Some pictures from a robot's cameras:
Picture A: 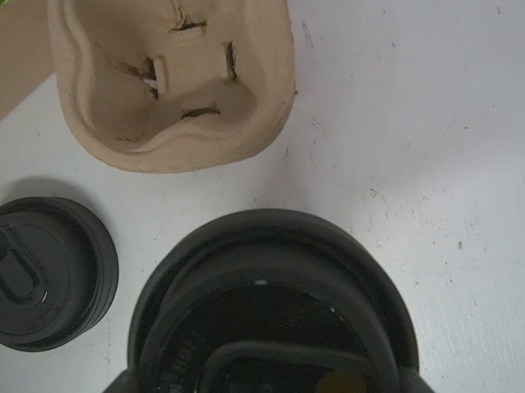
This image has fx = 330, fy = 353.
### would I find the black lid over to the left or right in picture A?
Left

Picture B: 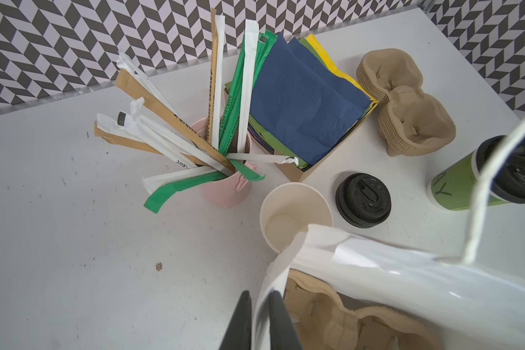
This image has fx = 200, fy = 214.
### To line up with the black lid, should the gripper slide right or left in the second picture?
Right

